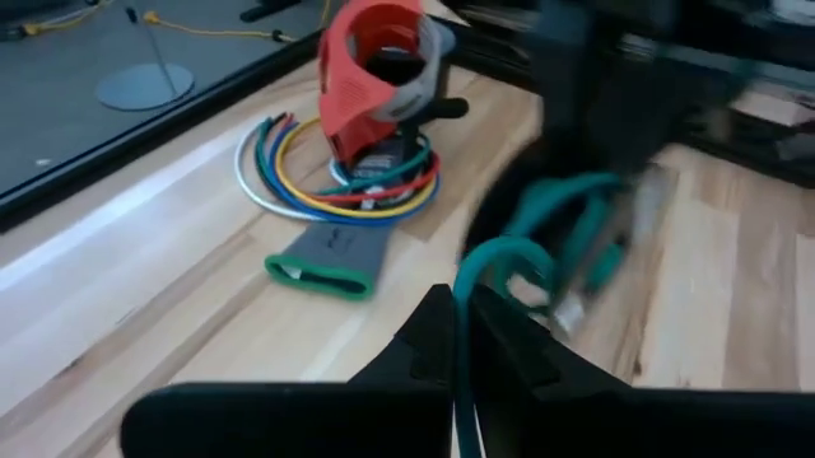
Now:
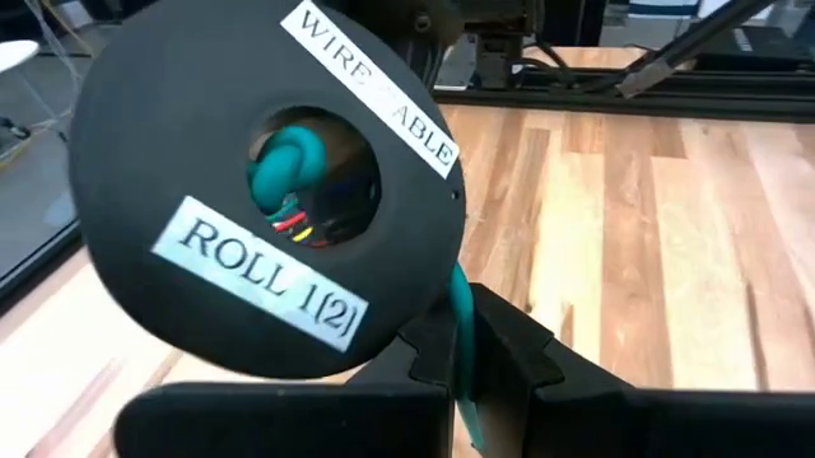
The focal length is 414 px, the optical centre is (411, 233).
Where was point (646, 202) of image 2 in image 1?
[785, 286]
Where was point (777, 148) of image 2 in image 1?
out of view
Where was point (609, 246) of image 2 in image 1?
[736, 324]
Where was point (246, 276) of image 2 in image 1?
out of view
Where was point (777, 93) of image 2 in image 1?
out of view
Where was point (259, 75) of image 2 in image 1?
out of view
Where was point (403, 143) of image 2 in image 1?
moved
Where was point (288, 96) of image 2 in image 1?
out of view
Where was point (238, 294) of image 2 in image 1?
out of view
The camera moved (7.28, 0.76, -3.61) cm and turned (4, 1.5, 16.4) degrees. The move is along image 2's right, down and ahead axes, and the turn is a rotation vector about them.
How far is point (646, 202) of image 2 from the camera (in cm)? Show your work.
Same point in image 1: (785, 286)
Lens distortion: small
Corrected for the turn = (785, 286) rotated by (-4, -1.5, -16.4) degrees = (770, 209)
Disparity in x = 770 - 646 = 124 px
Pixels from centre = 770 - 411 = 359 px
Depth = (focal length × move right - pixels from centre × move ahead) / disparity = (414 × 7.28 - 359 × (-3.61)) / 124 = (3013.92 - (-1295.99)) / 124 = 4309.91 / 124 = 34.8 cm
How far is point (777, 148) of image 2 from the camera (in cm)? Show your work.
Same point in image 1: out of view, so can't triangulate
Depth ≈ 36.6 cm
